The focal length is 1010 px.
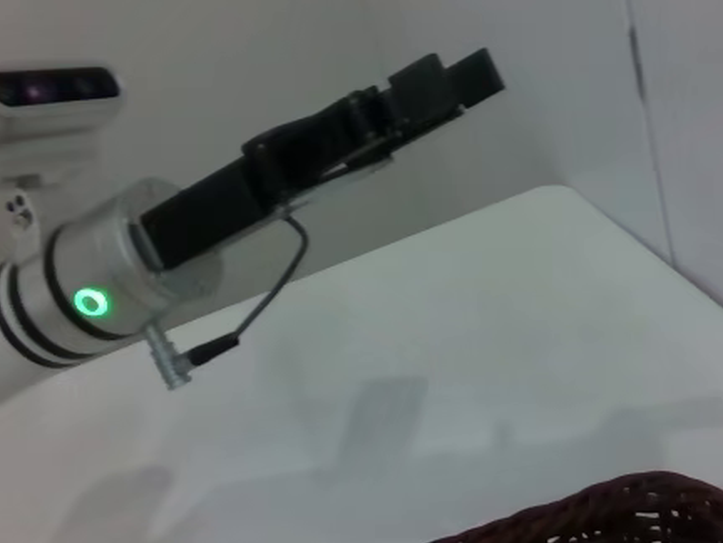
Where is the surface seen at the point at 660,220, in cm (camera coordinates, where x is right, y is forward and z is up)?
(20.7, 69.0, 3.5)

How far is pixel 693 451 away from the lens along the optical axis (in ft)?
1.808

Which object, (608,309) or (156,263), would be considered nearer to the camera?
(156,263)

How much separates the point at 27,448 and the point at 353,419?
271 mm

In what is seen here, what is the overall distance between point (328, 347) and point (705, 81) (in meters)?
0.360

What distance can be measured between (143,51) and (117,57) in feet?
0.096

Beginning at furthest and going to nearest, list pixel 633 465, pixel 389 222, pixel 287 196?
pixel 389 222 → pixel 633 465 → pixel 287 196

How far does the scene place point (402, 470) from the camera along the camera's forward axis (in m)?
0.634

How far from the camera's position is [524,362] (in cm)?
68.4

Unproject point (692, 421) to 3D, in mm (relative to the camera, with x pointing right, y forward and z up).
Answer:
(189, 571, -86)

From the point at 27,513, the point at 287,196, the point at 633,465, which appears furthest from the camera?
the point at 27,513

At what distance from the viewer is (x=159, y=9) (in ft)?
3.878

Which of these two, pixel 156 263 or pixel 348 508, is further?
pixel 348 508

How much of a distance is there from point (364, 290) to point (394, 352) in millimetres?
107

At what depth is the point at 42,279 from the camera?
475 mm

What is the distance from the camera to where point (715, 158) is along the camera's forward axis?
574 millimetres

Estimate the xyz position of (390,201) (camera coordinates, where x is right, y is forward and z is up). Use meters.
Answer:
(0.039, 1.337, 0.092)

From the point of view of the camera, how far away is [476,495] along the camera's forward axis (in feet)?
1.937

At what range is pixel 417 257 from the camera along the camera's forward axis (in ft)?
2.849

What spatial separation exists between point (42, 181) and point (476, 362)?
323 mm

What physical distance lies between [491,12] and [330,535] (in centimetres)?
47.8

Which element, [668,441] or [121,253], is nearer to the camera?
[121,253]

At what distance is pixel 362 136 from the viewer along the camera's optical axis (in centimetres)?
37.7
